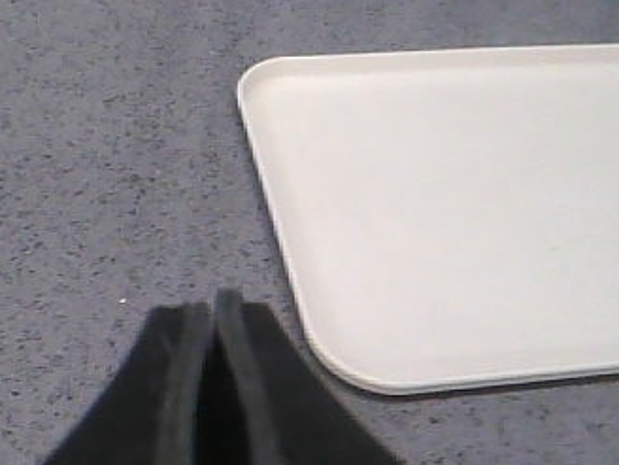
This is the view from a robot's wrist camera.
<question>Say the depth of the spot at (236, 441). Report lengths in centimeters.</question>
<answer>9.1 cm, roughly.</answer>
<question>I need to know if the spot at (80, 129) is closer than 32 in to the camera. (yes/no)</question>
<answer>Yes</answer>
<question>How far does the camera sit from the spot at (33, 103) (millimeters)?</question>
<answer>The camera is 468 mm from the spot at (33, 103).</answer>
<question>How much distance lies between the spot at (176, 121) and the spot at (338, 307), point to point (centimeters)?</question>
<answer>Somewhere around 13.9 cm.</answer>
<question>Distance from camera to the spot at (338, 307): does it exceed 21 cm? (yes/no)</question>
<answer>Yes</answer>
